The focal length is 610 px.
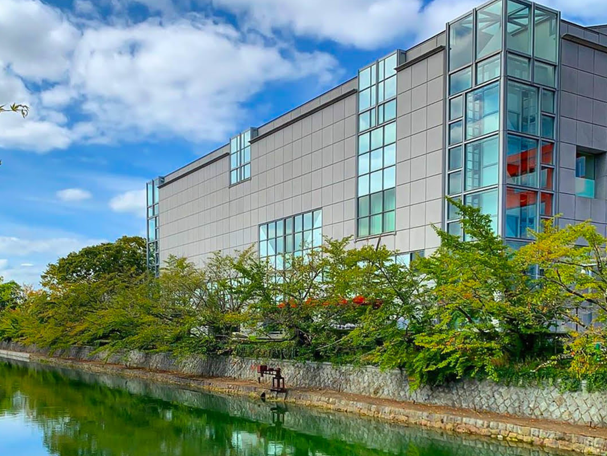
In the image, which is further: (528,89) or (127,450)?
(528,89)

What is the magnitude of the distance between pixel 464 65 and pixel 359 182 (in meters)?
6.74

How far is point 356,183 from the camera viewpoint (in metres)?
25.8

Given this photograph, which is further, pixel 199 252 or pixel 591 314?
pixel 199 252

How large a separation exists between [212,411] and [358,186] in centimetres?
1152

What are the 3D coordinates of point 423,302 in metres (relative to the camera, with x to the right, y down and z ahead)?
(3.05, 1.89, 15.53)

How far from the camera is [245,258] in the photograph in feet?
77.8

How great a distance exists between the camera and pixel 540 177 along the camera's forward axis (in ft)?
65.7

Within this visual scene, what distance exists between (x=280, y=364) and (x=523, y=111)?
1174 centimetres

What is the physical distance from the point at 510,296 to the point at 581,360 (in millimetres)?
2118

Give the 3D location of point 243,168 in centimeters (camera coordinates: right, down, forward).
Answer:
(-344, -341, 3465)

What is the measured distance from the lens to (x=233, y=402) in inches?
776

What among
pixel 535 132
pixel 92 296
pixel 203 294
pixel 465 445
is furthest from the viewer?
pixel 92 296

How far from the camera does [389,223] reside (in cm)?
2373

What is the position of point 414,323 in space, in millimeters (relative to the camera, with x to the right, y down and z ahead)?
(2765, 2370, 15238)

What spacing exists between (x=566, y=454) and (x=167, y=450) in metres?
8.04

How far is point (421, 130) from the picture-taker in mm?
22460

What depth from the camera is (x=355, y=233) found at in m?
25.5

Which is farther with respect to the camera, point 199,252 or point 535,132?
point 199,252

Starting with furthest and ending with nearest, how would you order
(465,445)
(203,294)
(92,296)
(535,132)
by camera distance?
(92,296)
(203,294)
(535,132)
(465,445)

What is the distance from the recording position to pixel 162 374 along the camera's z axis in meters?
26.1

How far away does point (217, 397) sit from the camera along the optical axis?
20.8m

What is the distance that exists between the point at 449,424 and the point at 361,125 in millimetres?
14775
